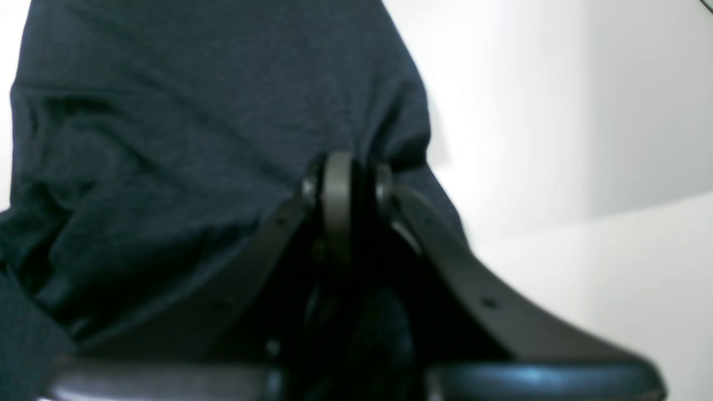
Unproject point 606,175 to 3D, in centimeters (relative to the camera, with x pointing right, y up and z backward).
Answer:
(11.1, 1.2, -13.6)

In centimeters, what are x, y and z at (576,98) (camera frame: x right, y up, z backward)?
(10.4, 4.9, -14.4)

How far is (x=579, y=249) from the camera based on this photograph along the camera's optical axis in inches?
4.95

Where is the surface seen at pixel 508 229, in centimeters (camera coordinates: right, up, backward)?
(6.2, -1.2, -12.5)

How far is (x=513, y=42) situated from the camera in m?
0.15

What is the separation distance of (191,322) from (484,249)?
0.11 m

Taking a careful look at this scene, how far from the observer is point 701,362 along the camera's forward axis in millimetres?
119

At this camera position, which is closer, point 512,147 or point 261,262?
point 261,262

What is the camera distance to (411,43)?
0.14 m

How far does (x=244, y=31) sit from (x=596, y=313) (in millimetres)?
189

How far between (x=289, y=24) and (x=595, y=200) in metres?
0.16

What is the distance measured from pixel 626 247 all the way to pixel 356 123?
12.5cm

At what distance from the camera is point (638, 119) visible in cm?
14.5

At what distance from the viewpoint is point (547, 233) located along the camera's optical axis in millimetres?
126

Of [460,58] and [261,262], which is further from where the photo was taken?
[460,58]

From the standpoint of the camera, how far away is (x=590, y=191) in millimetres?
133

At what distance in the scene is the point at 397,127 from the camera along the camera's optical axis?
124mm

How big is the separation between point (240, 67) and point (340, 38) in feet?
0.15

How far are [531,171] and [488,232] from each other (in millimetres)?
35

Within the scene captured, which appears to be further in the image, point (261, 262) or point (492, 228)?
point (492, 228)

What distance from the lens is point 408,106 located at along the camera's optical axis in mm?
127
